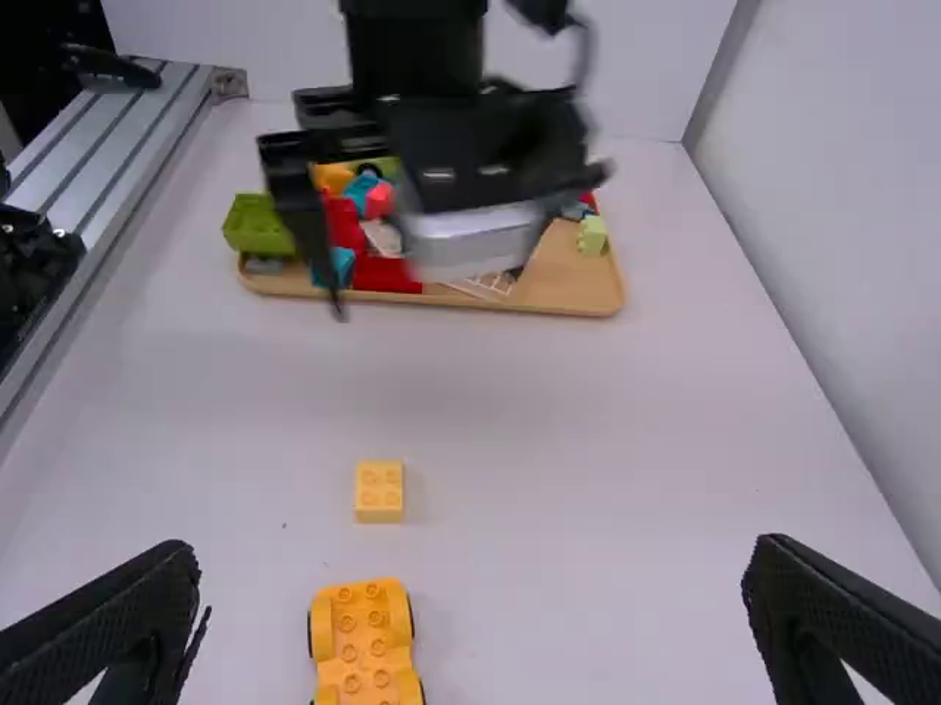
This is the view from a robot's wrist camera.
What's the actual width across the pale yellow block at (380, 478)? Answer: 3.2 cm
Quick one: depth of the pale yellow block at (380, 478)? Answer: 40.1 cm
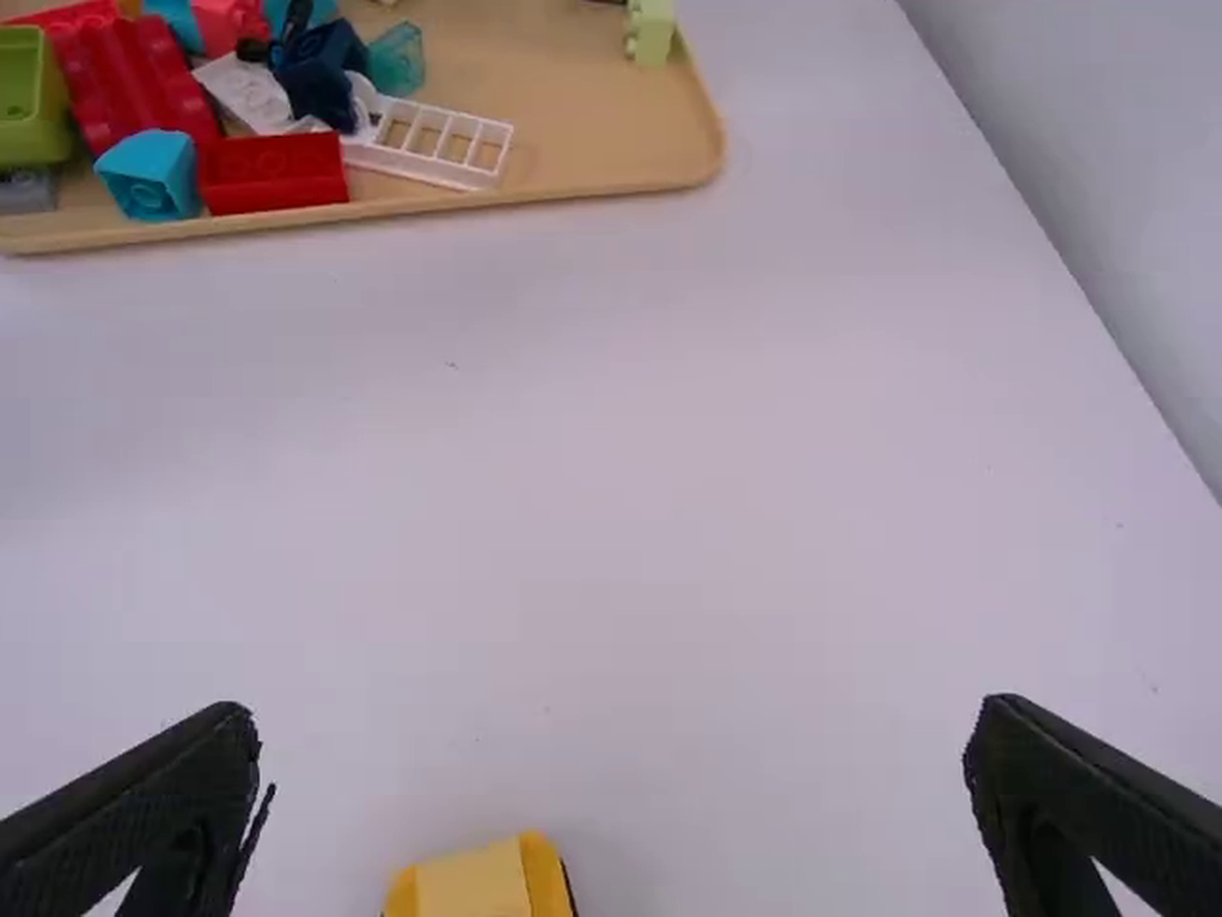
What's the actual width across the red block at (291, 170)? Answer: 3.5 cm
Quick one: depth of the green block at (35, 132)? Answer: 32.3 cm
